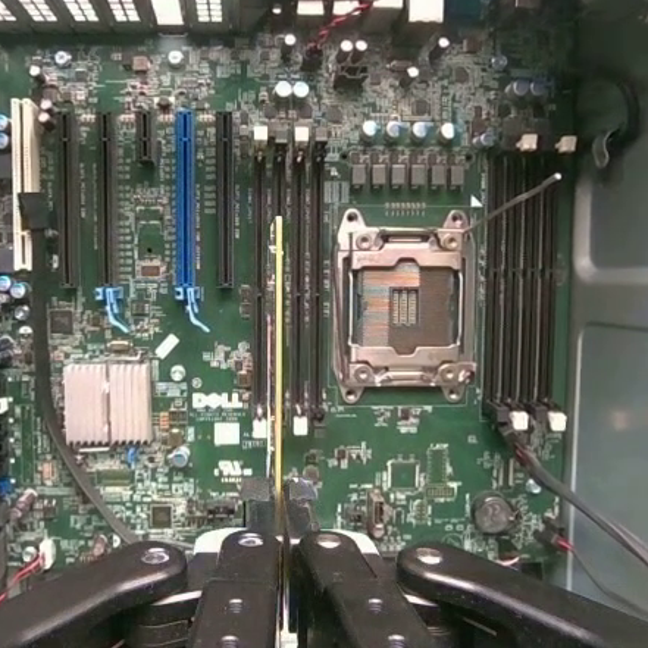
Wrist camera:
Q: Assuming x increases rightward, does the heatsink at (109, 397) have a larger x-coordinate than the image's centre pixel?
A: no
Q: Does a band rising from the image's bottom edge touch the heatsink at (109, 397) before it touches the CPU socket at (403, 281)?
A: yes
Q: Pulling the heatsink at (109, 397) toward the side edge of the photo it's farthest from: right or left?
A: right
